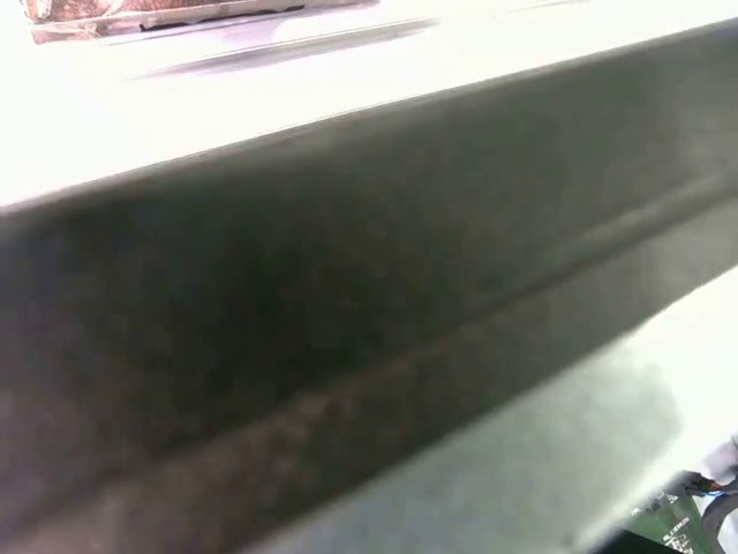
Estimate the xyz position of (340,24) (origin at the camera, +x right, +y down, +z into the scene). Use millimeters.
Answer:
(-12, -124, 219)

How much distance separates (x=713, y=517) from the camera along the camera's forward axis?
0.633 feet

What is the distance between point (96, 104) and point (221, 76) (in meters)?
0.05

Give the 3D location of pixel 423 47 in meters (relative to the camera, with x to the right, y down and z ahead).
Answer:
(0.030, -0.120, 0.233)

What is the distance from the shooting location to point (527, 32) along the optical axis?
0.26 m

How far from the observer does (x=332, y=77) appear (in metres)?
0.21

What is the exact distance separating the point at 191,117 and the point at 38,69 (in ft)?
0.19

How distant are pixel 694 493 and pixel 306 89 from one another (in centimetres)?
24.7

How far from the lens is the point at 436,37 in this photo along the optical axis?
9.30 inches

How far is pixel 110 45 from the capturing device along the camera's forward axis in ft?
0.60

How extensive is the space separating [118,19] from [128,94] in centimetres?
2.9

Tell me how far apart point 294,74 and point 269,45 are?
17mm

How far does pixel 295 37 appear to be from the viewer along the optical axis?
211 millimetres

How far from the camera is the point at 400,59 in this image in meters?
0.23

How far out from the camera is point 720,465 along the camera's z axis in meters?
0.23

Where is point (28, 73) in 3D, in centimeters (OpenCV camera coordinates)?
(-13.0, -8.0, 17.4)

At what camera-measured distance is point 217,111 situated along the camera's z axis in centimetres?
19.5
